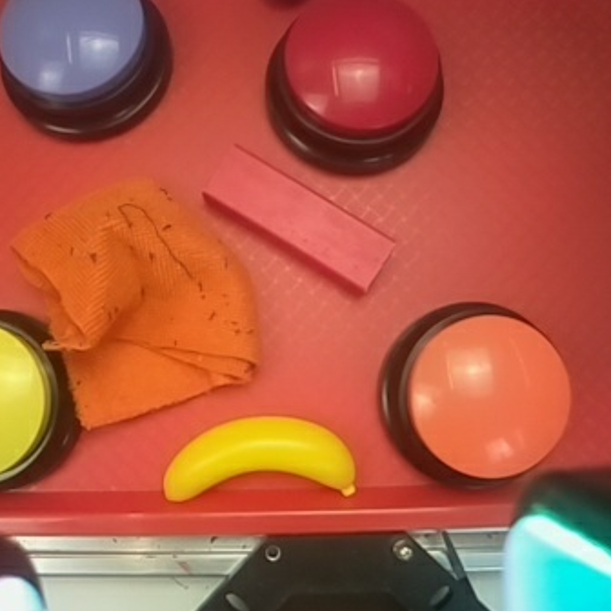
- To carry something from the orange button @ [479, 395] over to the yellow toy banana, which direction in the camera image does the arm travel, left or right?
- left
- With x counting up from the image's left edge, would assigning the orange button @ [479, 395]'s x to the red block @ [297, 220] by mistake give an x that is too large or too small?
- too large
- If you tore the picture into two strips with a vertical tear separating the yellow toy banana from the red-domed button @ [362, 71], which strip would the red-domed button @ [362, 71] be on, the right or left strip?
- right
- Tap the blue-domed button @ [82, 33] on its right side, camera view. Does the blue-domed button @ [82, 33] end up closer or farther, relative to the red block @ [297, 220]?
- farther
